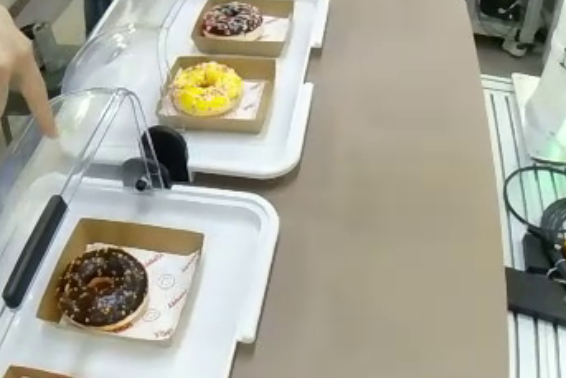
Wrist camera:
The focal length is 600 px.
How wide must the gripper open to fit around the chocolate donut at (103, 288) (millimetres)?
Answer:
93
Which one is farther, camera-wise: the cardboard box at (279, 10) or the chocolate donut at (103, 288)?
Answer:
cardboard box
